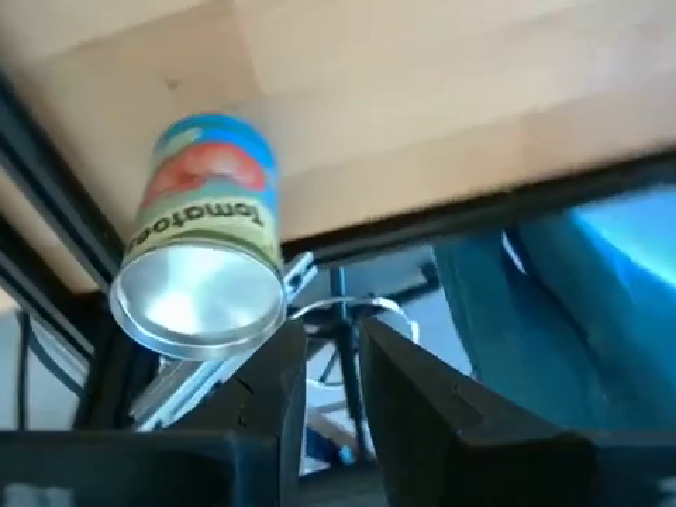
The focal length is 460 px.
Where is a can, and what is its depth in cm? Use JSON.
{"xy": [197, 297], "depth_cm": 18.3}
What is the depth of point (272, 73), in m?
0.219
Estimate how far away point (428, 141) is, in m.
0.250
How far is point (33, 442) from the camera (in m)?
0.035
